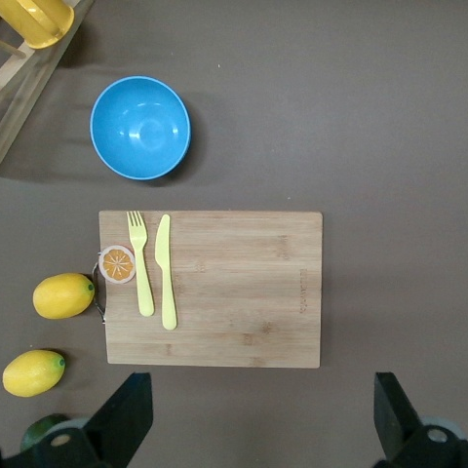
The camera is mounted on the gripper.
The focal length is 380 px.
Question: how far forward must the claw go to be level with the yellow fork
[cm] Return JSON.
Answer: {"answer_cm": 39.5}

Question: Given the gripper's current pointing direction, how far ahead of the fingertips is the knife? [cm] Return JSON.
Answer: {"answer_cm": 39.6}

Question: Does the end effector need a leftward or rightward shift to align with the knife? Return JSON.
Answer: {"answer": "left"}

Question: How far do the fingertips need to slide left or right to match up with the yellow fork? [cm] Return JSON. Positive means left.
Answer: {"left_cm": 21.0}

